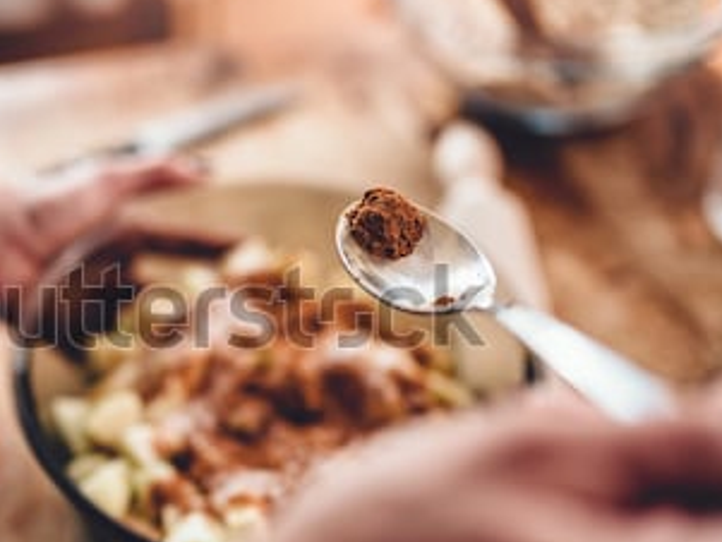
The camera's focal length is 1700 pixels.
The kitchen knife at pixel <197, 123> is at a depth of 87 cm.
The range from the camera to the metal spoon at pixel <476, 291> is 56 cm.
